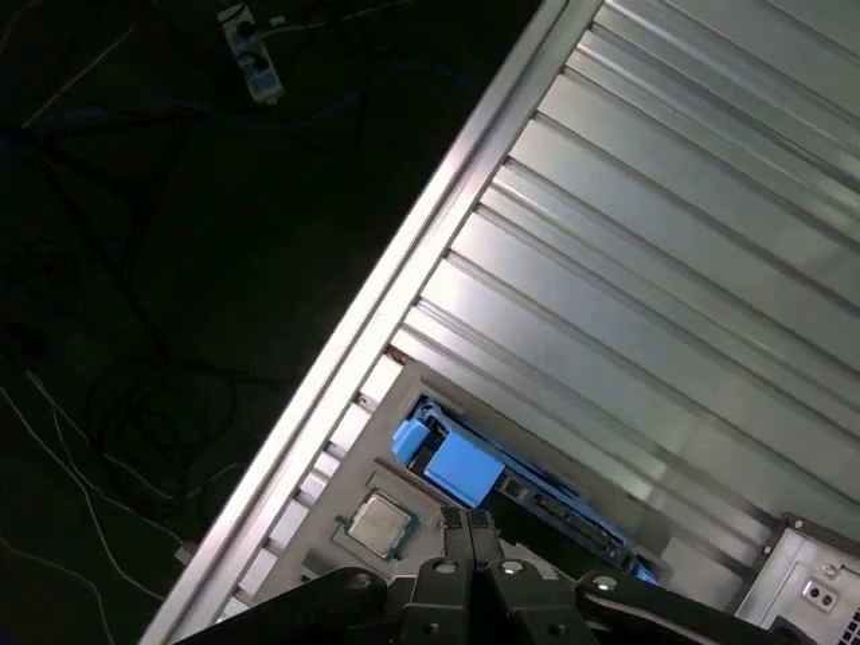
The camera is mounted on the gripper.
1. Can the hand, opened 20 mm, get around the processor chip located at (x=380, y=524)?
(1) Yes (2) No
2
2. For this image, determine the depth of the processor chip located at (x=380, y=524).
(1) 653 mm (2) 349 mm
2
